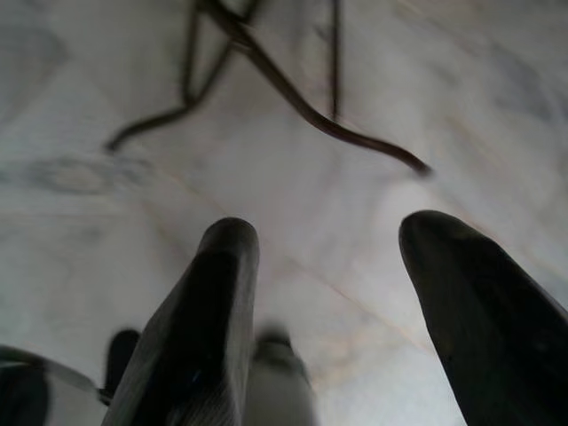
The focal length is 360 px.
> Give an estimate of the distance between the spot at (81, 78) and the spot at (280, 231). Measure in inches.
The distance is about 23.2 in.
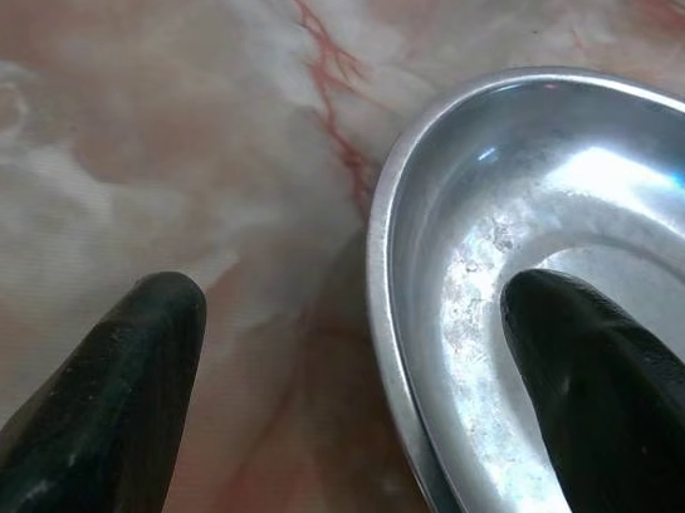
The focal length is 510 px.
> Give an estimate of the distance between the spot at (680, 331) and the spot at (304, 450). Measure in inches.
The distance is about 5.3 in.
